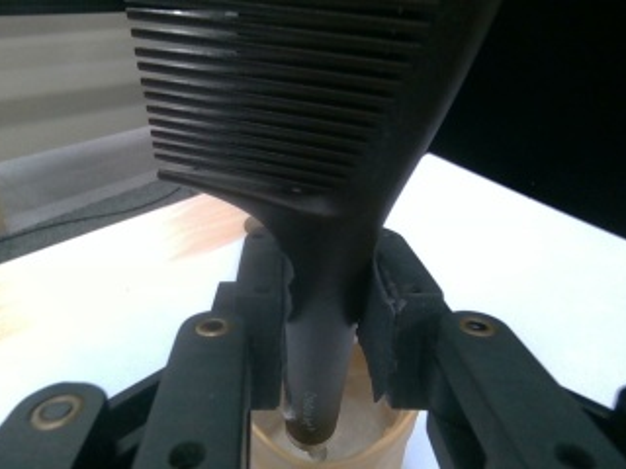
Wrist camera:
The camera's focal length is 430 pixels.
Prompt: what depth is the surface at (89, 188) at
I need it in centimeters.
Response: I'd estimate 150.1 cm.

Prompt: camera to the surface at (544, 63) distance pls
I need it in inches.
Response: About 29.1 in.

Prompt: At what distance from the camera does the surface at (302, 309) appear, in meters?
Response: Close to 0.095 m.

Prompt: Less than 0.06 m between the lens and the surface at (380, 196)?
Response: No

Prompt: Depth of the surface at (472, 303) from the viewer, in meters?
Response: Somewhere near 0.323 m.

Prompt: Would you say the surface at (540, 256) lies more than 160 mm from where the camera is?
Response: Yes

